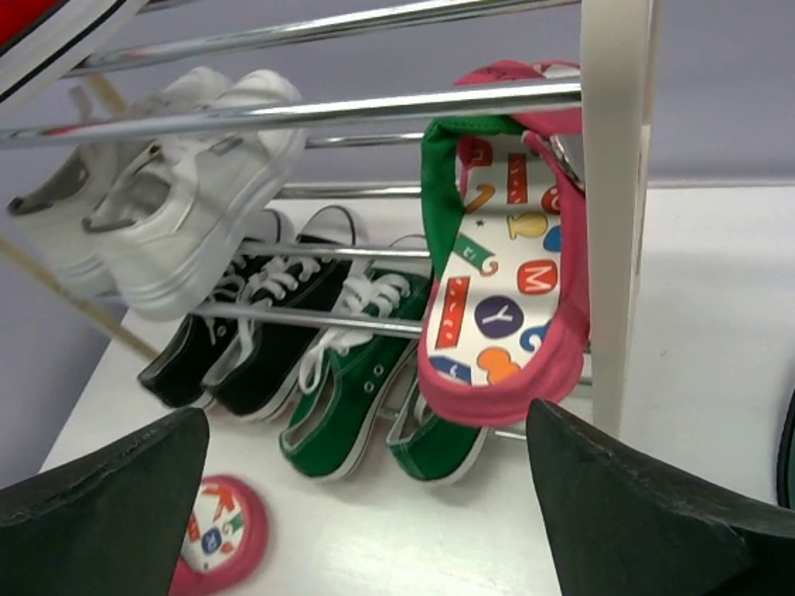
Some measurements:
If this photo were mirrored horizontally, on which side of the larger-showing flip-flop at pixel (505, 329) would the gripper appear, left or right?
=> right
With x set to the larger-showing flip-flop's center column, would img[:, x:] contain the white sneaker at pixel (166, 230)'s center?
=> no
Were the white sneaker exchanged with an item placed at the very middle of the picture, in which direction, right or left, would the item be carried?
=> left
